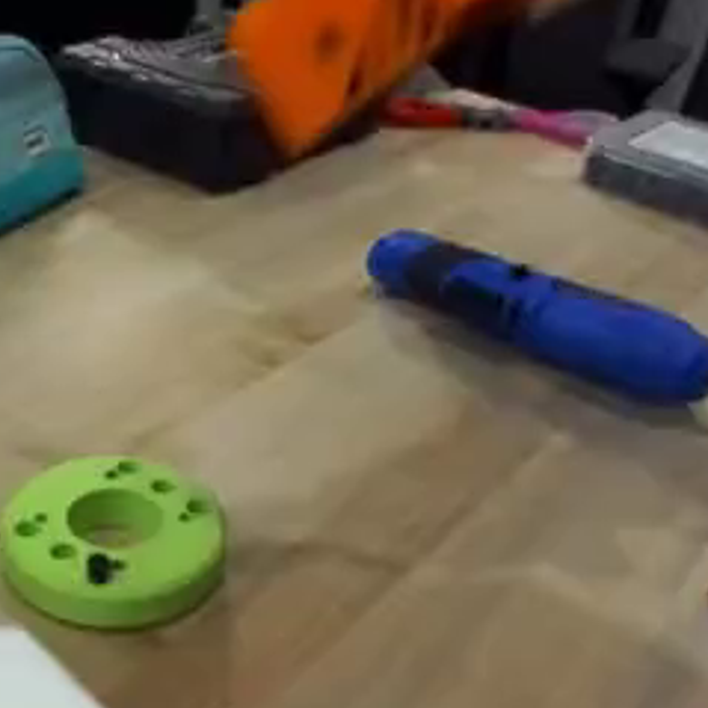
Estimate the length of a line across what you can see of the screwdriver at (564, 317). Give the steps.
Physical size ≈ 4.3 cm
Edges: (546, 363), (577, 286)
Size in the image = √((577 - 546)² + (363 - 286)²) = 83 px
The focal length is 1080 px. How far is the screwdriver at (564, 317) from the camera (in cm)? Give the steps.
Distance = focal length · physical size / size in the image = 1080 · 4.3 / 83 = 56.0 cm
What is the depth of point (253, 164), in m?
0.76
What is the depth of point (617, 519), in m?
0.49
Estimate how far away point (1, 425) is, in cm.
50.3
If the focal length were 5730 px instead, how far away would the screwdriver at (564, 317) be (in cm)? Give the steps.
Distance = focal length · physical size / size in the image = 5730 · 4.3 / 83 = 296.9 cm
